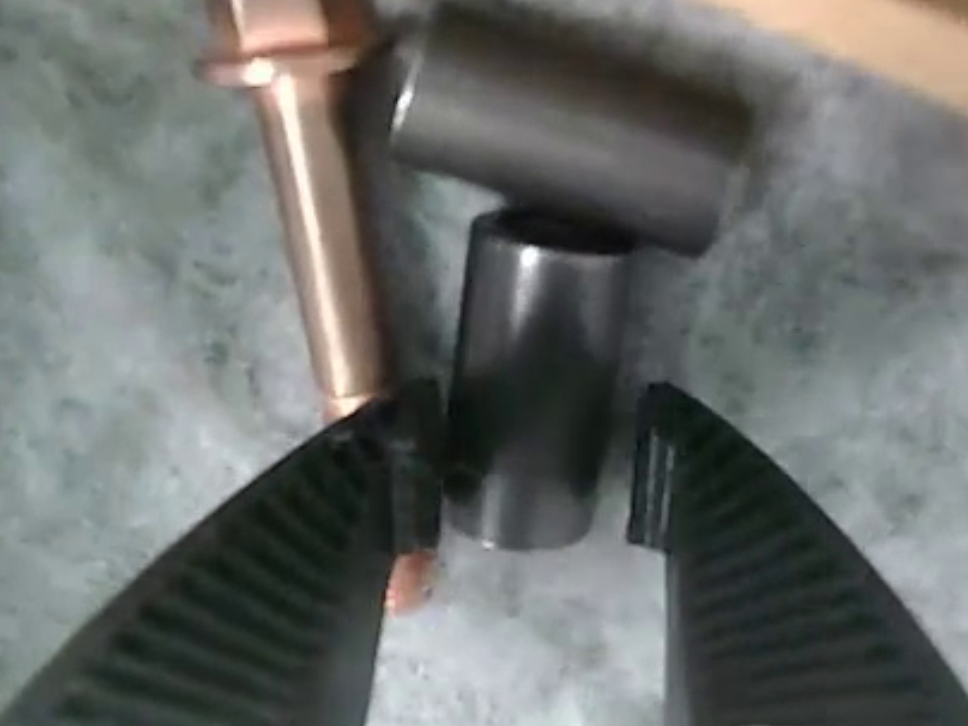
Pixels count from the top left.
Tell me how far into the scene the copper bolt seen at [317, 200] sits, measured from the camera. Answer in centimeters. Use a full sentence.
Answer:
Measured from the camera, the copper bolt seen at [317, 200] is 11.2 centimeters away.
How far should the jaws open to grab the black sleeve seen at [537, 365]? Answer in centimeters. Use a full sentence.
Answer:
The true width of the black sleeve seen at [537, 365] is 1.7 centimeters.
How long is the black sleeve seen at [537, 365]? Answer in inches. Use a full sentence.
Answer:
At full length, the black sleeve seen at [537, 365] measures close to 1.4 inches.
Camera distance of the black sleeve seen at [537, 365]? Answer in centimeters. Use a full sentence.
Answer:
The distance between the lens and the black sleeve seen at [537, 365] is 10.9 centimeters.
